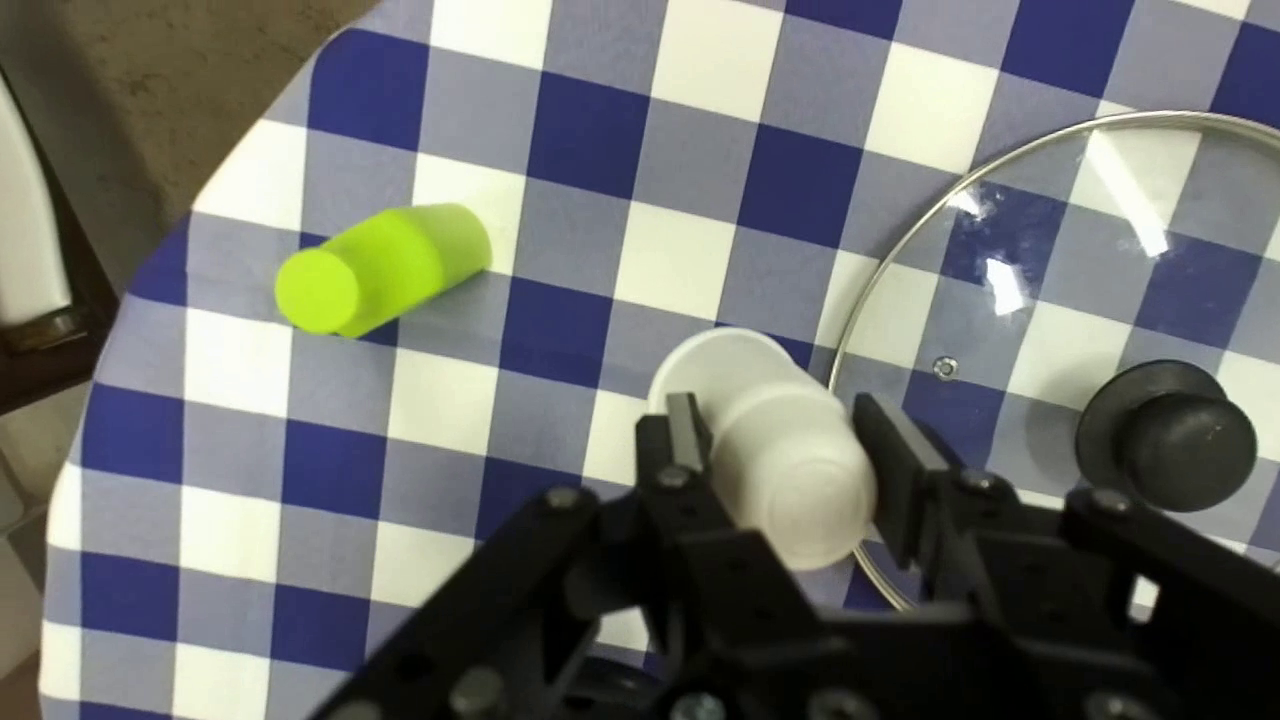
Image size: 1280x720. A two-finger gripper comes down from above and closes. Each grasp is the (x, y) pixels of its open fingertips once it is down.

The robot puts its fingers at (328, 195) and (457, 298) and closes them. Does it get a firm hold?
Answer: Yes

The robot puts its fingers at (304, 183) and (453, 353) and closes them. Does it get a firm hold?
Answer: Yes

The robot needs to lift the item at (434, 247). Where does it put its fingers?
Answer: [[347, 188], [413, 352]]

